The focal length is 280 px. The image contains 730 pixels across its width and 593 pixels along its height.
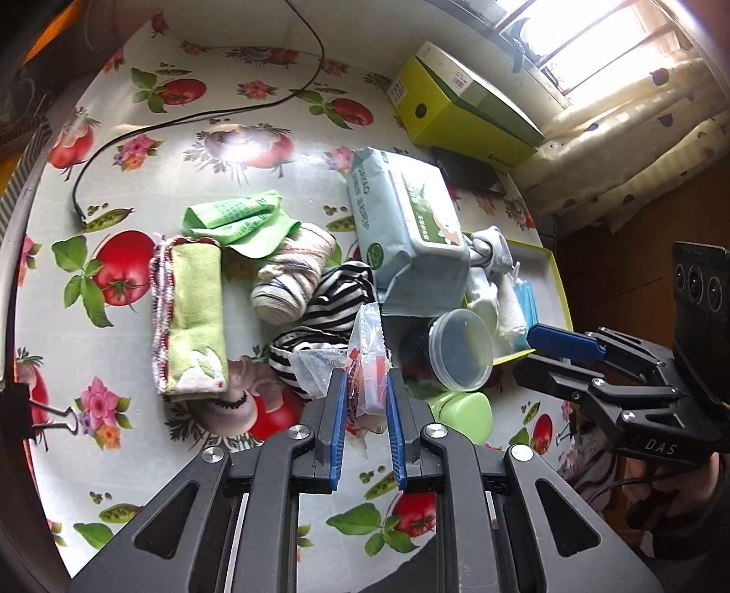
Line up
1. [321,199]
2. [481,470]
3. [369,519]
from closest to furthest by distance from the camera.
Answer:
[481,470] < [369,519] < [321,199]

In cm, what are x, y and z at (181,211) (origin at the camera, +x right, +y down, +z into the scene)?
(-16.3, -8.5, 20.3)

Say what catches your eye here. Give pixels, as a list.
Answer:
- clear plastic packet [367,361]

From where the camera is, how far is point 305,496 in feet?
0.621

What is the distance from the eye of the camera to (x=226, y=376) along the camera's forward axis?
0.172m

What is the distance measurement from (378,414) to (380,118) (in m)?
0.417

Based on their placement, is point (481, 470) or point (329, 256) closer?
point (481, 470)

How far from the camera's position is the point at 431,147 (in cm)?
38.8

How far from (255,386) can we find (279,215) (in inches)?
5.90

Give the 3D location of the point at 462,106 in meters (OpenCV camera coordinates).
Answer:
(0.139, -0.280, 0.300)

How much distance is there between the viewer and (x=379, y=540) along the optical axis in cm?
20.0

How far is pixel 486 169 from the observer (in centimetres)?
43.9

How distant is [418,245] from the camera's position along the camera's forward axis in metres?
0.220

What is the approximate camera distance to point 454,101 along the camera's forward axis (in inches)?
11.50

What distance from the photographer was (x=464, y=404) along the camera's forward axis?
0.680ft

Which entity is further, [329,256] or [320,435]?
[329,256]

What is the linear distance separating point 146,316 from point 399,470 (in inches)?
8.30

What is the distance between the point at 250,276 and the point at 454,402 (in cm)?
19.8
